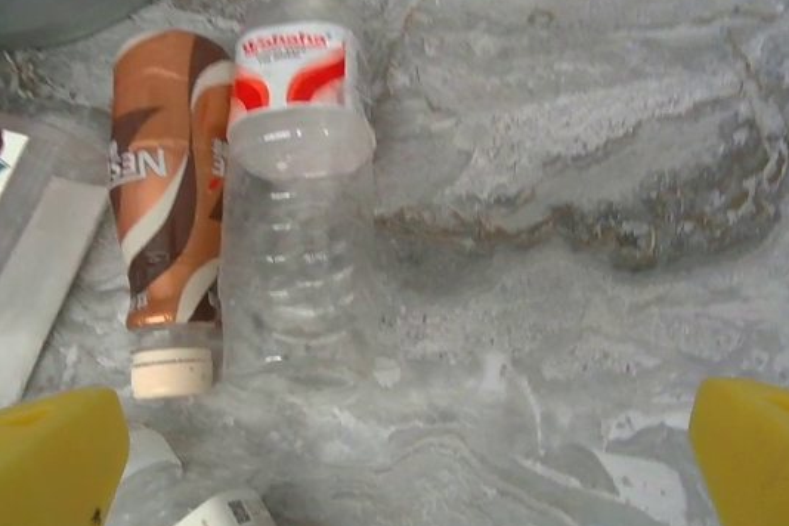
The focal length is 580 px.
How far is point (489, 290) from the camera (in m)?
0.26
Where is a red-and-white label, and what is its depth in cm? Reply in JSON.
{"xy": [300, 62], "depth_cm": 25.2}
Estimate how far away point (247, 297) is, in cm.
27.3
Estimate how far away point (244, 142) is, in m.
0.25
